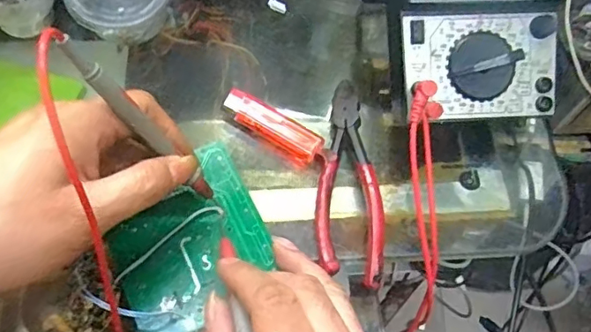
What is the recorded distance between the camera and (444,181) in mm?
395

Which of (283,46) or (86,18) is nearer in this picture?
(86,18)

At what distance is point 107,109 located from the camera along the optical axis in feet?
0.90

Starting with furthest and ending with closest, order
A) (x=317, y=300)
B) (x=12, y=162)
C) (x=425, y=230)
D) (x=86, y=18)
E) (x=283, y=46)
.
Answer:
1. (x=283, y=46)
2. (x=86, y=18)
3. (x=425, y=230)
4. (x=317, y=300)
5. (x=12, y=162)

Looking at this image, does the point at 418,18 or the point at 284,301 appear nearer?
the point at 284,301

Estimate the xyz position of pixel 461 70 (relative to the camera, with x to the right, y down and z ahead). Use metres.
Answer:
(0.114, -0.065, 0.371)

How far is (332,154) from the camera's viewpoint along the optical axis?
1.244 ft

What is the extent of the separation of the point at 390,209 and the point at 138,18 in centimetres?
23.3

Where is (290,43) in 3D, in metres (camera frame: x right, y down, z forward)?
(-0.005, -0.116, 0.517)

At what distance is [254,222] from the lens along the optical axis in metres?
0.35

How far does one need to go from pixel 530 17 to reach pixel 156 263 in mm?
298

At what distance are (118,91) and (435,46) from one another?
21.3cm

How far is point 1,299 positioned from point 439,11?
0.40m

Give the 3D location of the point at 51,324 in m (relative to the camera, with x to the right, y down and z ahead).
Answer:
(-0.198, 0.128, 0.440)

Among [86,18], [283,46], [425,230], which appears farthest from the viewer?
[283,46]

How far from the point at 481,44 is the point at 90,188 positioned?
0.888 feet

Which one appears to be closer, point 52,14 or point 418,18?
point 418,18

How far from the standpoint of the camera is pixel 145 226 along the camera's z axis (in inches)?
13.38

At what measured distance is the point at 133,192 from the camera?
0.27 meters

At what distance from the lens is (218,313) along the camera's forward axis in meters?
0.28

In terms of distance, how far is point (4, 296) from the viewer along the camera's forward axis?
0.44 m

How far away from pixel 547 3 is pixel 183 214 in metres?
0.28

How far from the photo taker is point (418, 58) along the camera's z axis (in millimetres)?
368
